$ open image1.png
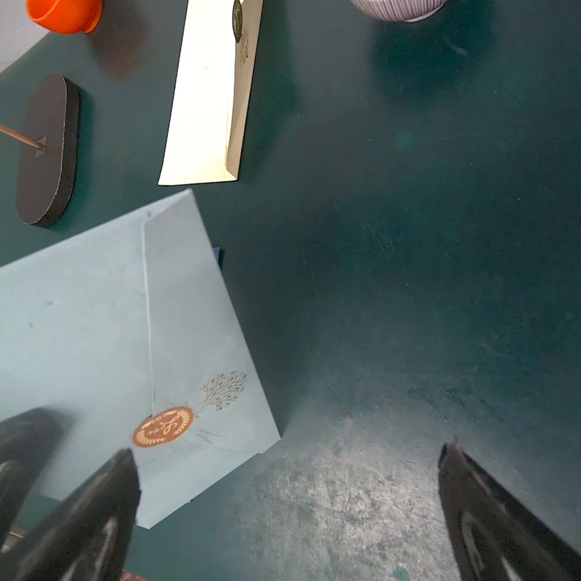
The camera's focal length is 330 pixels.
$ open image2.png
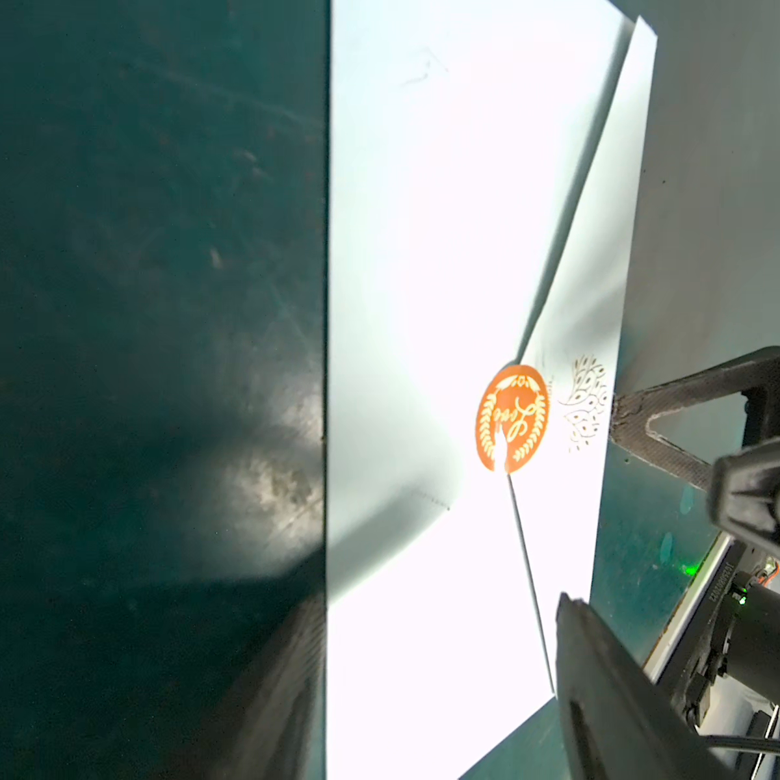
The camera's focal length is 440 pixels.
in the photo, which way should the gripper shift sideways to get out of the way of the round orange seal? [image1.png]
right
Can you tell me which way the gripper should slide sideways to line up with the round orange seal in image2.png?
right
